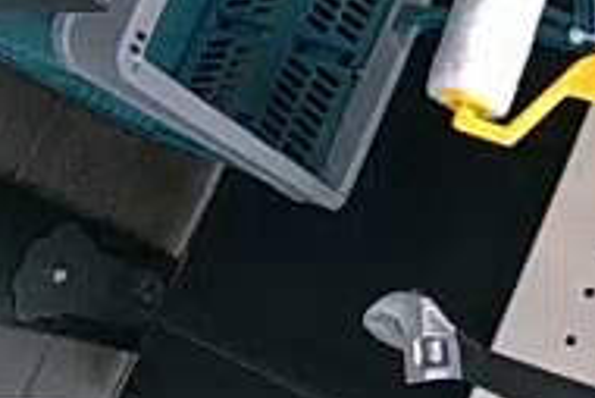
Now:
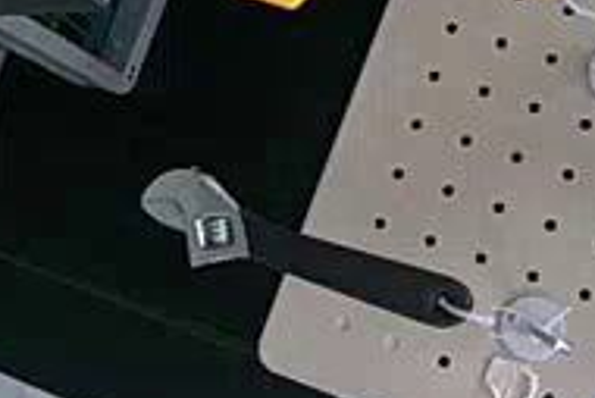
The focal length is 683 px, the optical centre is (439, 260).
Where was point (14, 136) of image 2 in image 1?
[226, 238]
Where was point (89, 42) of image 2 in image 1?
[310, 163]
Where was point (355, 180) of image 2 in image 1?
[547, 298]
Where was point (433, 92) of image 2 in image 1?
out of view
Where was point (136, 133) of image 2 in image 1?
[333, 239]
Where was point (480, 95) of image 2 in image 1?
out of view
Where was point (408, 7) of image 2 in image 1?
out of view
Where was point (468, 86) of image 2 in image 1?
out of view
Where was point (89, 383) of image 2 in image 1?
out of view
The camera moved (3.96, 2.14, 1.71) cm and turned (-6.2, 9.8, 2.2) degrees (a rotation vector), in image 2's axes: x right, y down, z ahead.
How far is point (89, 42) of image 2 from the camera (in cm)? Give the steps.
Match in image 1: (310, 163)
Lens distortion: small
With the camera's turn undone = (310, 163) rotated by (6.2, -9.8, -2.2) degrees = (174, 87)
Disparity in x = 174 − 89 = 85 px
Pixels from centre = 174 − 439 = -265 px
Depth = (focal length × move right − pixels from centre × move ahead) ÷ disparity = (683 × 3.96 − (-265) × 1.71) ÷ 85 = (2704.68 − (-453.15)) ÷ 85 = 3157.83 ÷ 85 = 37.2 cm
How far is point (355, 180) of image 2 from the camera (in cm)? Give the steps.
Match in image 1: (547, 298)
Lens distortion: small
With the camera's turn undone = (547, 298) rotated by (6.2, -9.8, -2.2) degrees = (429, 222)
Disparity in x = 429 − 355 = 74 px
Pixels from centre = 429 − 439 = -10 px
Depth = (focal length × move right − pixels from centre × move ahead) ÷ disparity = (683 × 3.96 − (-10) × 1.71) ÷ 74 = (2704.68 − (-17.1)) ÷ 74 = 2721.78 ÷ 74 = 36.8 cm
